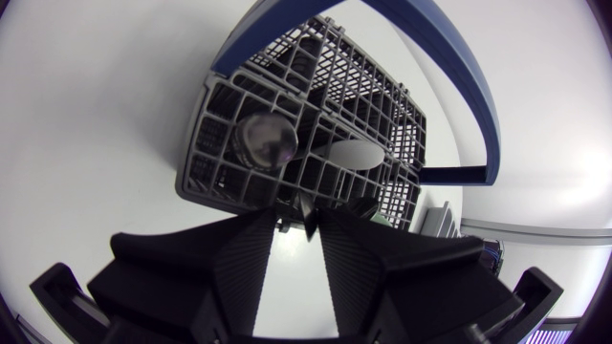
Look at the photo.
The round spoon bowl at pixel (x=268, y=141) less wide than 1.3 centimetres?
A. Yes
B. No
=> B. No
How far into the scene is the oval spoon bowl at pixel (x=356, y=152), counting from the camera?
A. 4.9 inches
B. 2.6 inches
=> A. 4.9 inches
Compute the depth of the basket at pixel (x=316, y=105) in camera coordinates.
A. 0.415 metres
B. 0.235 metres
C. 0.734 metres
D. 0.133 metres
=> D. 0.133 metres
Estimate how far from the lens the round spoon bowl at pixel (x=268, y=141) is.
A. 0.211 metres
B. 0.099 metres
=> B. 0.099 metres
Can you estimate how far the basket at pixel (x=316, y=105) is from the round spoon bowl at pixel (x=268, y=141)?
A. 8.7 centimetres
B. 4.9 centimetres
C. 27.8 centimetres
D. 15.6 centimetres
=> B. 4.9 centimetres
